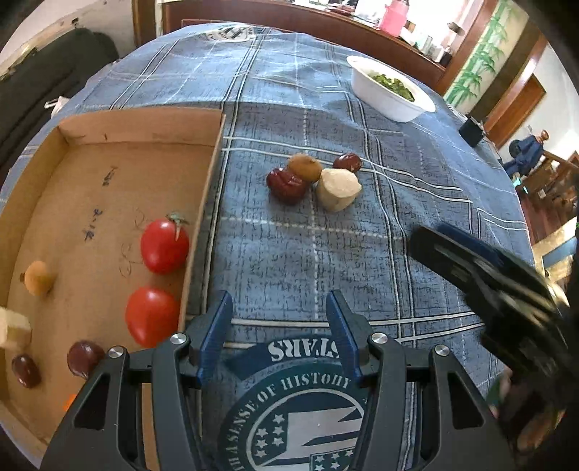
**Question:** Determine the 3D coordinates of the pale peeled chunk in the camera frame, defined as x right, y down, z forward, and express them in mm.
**Answer:** (44, -36, 156)

